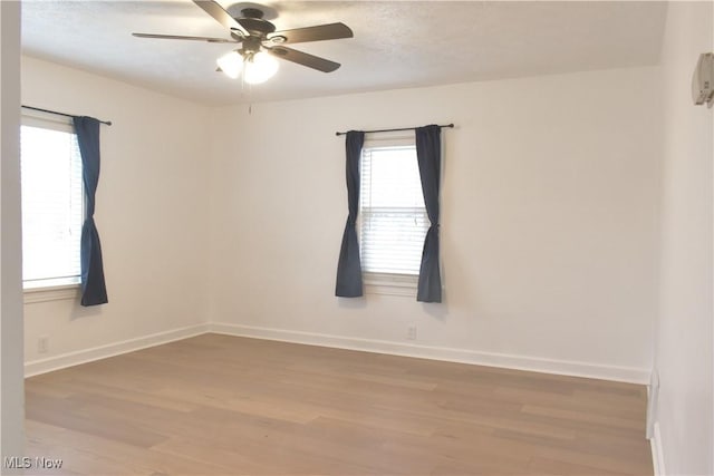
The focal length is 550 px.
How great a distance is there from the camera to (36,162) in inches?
173

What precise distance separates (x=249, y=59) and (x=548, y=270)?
2.92m

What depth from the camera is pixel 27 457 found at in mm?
2816

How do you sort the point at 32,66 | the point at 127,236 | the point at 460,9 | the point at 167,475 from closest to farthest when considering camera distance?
the point at 167,475 < the point at 460,9 < the point at 32,66 < the point at 127,236

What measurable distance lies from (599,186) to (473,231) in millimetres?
1089

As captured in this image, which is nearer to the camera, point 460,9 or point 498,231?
point 460,9

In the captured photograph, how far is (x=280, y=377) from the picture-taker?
14.4 ft

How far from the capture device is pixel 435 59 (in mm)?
4188

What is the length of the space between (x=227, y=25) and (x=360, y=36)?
0.99m

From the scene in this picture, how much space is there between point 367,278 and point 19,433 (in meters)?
4.39

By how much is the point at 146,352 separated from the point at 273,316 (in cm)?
131

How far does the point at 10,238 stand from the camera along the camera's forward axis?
39.6 inches

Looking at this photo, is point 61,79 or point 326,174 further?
point 326,174

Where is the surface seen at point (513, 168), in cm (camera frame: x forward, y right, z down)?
(471, 135, -60)

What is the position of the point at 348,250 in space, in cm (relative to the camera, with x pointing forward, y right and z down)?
(532, -8, 12)

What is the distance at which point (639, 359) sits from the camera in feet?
14.2

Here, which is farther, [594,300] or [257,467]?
[594,300]

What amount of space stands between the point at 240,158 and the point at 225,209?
1.92 ft

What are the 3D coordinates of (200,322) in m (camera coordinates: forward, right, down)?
(6.07, -1.74, 0.94)

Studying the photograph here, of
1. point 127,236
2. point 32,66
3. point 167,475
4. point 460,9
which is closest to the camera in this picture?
point 167,475

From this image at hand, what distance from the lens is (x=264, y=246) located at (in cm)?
589

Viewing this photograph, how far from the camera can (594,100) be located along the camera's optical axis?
4426 millimetres

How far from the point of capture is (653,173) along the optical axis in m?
4.24
